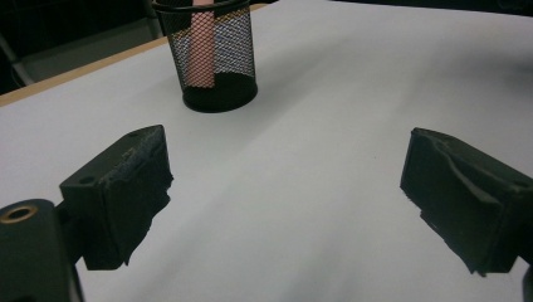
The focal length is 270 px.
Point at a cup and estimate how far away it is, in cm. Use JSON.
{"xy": [216, 64], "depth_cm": 24.7}
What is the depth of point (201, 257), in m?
0.159
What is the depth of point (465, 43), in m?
0.372
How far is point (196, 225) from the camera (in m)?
0.176
